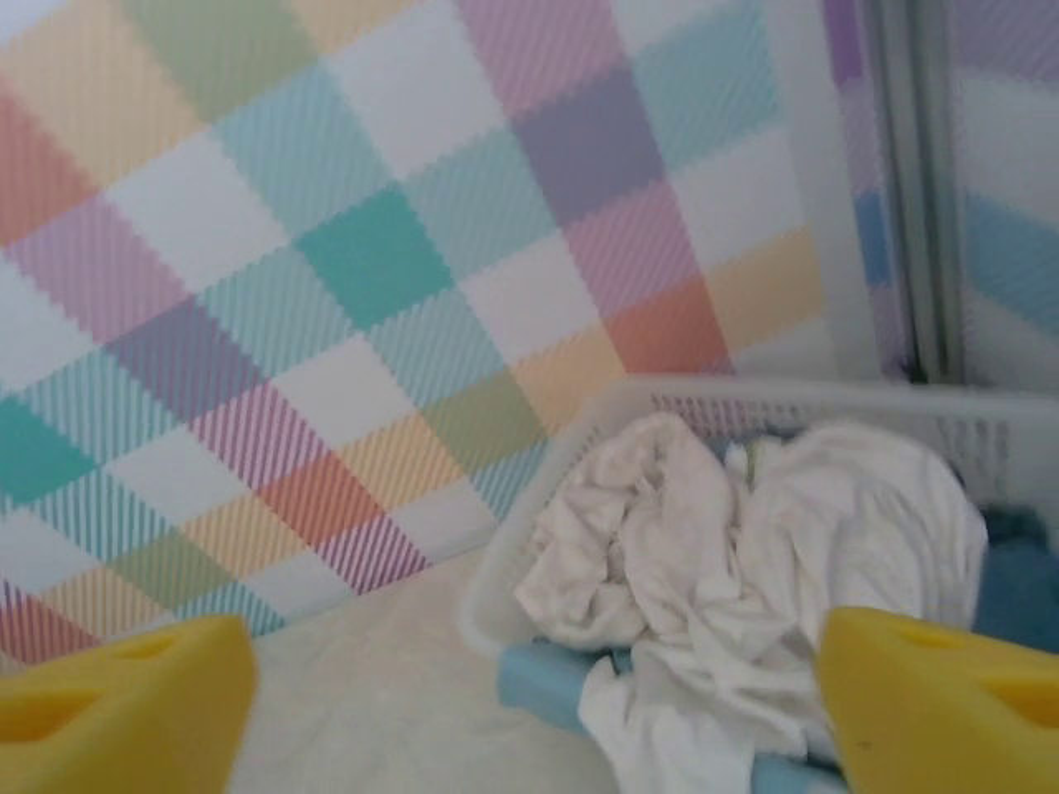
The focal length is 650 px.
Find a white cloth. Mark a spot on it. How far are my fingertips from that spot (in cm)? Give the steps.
Where the fingertips would meet: pixel (532, 644), depth ≈ 9.3 cm
White cloth: pixel (692, 558), depth ≈ 39.7 cm
Ahead = object depth - fingertip depth = 39.7 - 9.3 = 30.4 cm
Right of the fingertips ≈ 10.3 cm
Down from the fingertips ≈ 6.2 cm
Distance = √(ahead² + right² + down²) = √(30.4² + 10.3² + 6.2²) = 32.7 cm
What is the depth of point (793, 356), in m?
0.578
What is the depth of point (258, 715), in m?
0.594
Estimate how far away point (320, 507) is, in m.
0.618
